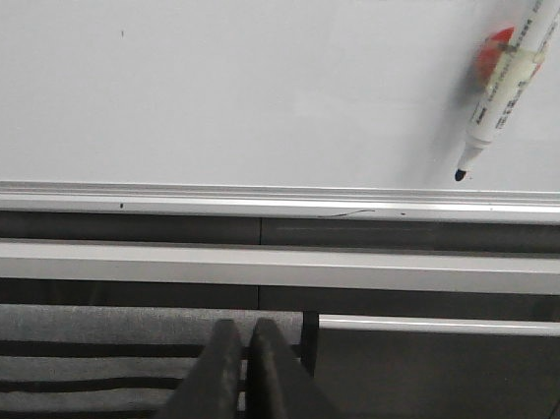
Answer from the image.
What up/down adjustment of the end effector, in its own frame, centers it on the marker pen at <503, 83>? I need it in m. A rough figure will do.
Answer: 0.05 m up.
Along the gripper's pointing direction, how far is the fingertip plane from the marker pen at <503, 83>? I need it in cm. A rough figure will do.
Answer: Approx. 12 cm.
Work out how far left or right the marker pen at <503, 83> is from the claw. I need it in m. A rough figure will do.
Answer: 0.12 m right.
